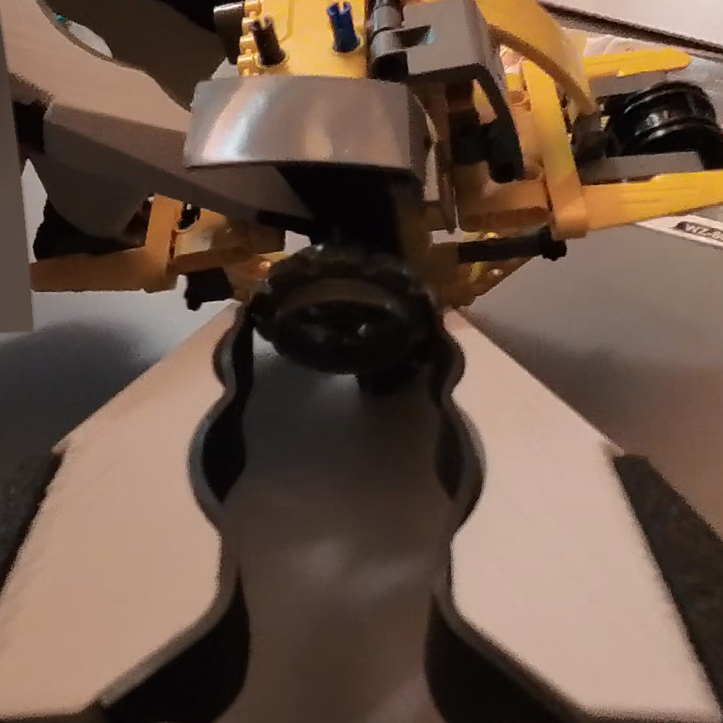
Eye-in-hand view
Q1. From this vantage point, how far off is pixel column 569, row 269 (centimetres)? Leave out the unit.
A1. 26.1

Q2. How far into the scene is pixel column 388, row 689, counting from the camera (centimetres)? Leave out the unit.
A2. 17.9

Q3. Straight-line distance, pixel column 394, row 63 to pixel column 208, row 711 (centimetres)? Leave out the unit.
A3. 12.3

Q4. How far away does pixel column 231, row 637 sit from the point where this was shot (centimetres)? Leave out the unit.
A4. 7.2

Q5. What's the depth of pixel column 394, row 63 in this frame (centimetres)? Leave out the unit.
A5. 14.2

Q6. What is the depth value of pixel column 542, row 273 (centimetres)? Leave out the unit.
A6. 26.1

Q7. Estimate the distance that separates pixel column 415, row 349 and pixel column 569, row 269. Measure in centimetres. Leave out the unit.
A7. 13.5

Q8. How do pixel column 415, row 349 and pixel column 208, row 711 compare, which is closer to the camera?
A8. pixel column 208, row 711

